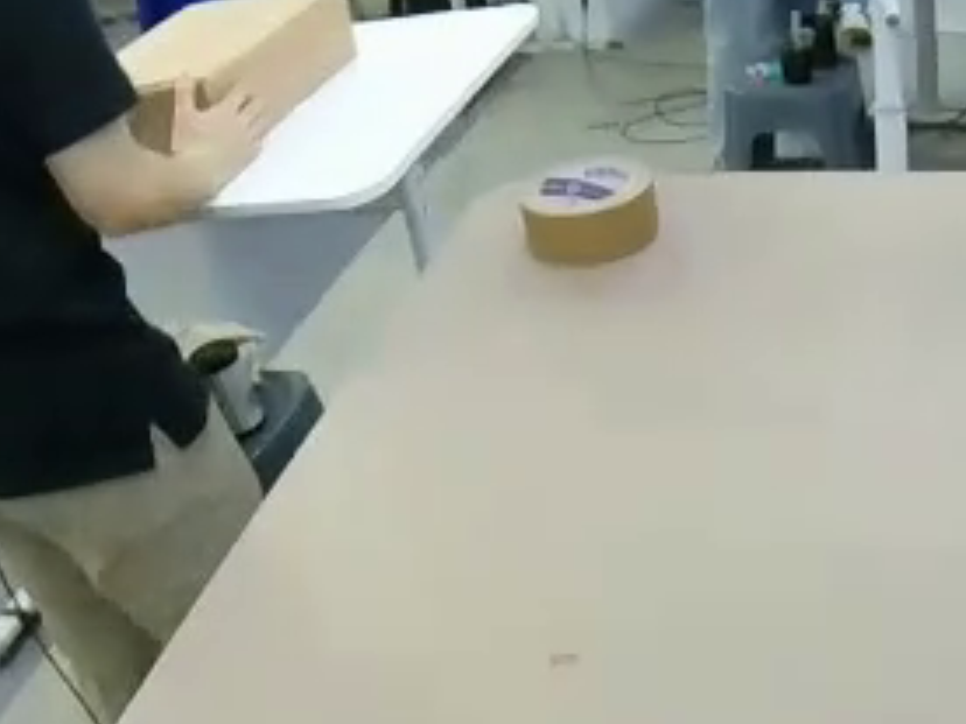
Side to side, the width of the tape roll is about 10.3 centimetres.
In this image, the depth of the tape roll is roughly 95.1 centimetres.
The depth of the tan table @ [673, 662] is 64.0 centimetres.
